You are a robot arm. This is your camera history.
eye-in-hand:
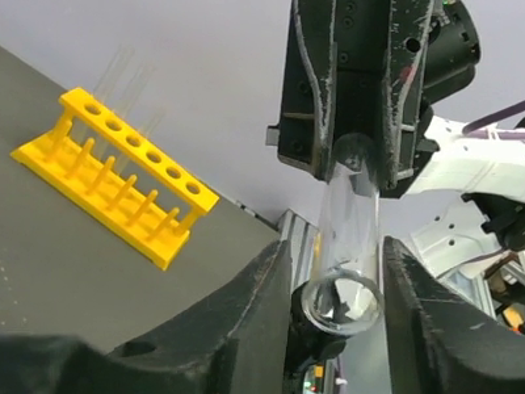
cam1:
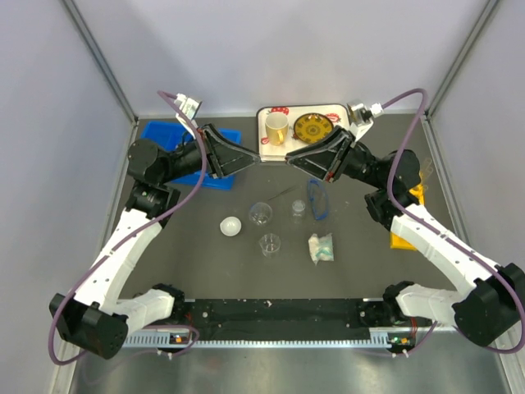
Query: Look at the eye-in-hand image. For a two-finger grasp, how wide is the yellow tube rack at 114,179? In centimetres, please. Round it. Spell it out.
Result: Twelve centimetres.
